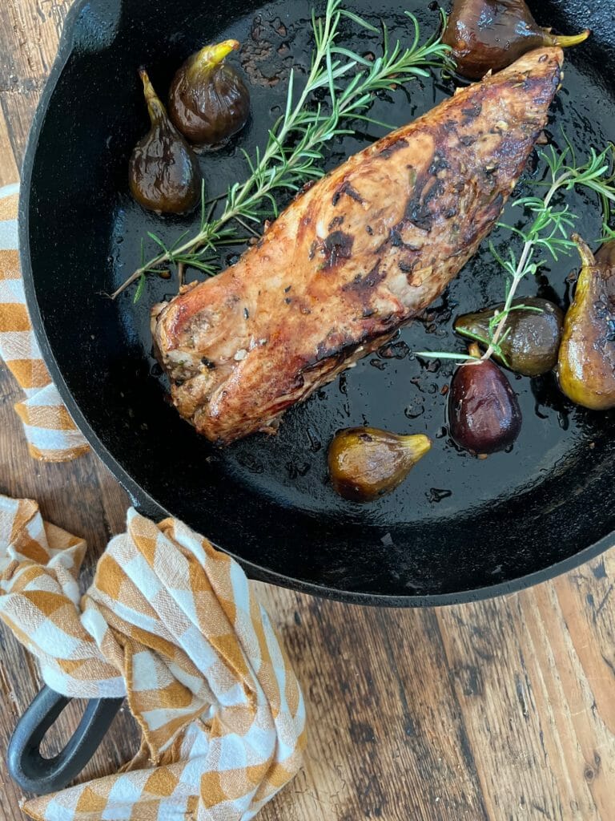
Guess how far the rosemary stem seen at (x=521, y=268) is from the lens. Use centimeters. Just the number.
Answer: 44.8
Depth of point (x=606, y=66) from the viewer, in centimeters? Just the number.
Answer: 48.0
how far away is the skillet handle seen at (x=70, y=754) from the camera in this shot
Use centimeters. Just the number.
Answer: 43.2
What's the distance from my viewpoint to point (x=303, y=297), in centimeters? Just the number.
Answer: 41.1
